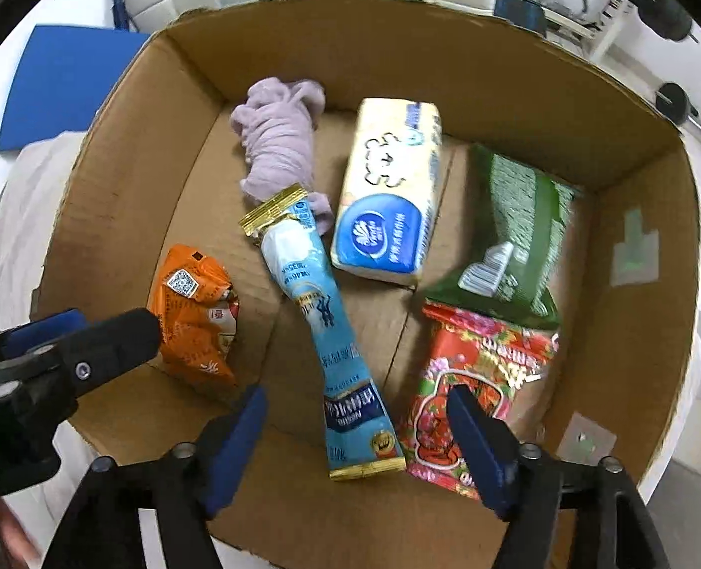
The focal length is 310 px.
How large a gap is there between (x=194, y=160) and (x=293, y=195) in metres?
0.117

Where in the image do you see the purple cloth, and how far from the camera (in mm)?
(278,134), 159 mm

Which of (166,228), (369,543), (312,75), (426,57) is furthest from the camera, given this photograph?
(166,228)

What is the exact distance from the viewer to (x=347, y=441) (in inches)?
5.68

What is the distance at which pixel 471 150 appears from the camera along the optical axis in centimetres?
18.8

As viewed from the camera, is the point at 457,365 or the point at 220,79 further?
the point at 220,79

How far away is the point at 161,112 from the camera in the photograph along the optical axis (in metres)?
0.162

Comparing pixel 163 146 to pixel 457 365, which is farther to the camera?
pixel 163 146

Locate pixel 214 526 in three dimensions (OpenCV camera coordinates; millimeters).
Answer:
(-55, 94, 85)

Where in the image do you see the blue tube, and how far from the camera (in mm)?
(323, 324), 149 mm

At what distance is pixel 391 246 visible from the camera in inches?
5.21

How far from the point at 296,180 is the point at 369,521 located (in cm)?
18.5

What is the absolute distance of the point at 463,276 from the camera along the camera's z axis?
0.145 m

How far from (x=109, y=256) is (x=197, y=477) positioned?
0.576 ft

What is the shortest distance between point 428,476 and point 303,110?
227mm

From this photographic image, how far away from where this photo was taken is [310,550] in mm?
89

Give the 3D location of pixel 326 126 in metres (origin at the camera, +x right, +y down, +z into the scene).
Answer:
(-0.018, -0.117, 0.207)

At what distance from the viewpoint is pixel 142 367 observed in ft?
0.645

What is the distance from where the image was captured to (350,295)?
19.4 centimetres
